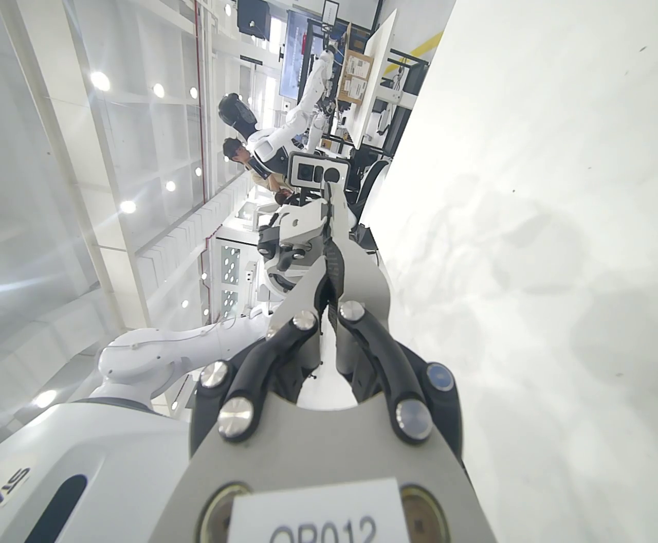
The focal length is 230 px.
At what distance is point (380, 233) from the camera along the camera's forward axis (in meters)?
0.51

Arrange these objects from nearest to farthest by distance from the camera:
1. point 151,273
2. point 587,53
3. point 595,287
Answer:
point 595,287 → point 587,53 → point 151,273

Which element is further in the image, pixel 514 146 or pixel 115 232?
pixel 115 232

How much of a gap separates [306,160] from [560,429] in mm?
286

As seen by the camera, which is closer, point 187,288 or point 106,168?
point 106,168

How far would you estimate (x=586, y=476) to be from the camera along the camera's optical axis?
11.8 cm

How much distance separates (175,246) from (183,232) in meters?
0.29

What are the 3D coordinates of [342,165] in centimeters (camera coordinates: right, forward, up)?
(-0.3, 24.7, 9.7)

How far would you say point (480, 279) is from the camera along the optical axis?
216 mm

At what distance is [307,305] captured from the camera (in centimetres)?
9.3

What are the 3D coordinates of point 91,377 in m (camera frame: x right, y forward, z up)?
(-3.829, 3.448, -1.854)

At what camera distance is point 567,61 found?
16.9 cm

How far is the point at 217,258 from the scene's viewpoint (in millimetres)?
5116

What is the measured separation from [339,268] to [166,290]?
515.6 cm

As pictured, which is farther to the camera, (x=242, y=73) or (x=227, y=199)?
(x=227, y=199)

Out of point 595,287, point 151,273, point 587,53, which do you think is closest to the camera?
point 595,287

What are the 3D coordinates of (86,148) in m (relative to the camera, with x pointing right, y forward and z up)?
(-3.015, 2.657, 1.247)

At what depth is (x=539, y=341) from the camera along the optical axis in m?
0.16

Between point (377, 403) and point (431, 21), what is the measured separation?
2729 millimetres

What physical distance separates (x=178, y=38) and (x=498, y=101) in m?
5.55

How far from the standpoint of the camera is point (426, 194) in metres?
0.34

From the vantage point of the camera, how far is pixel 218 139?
4725 millimetres

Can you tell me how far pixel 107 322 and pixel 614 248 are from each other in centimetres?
542.4
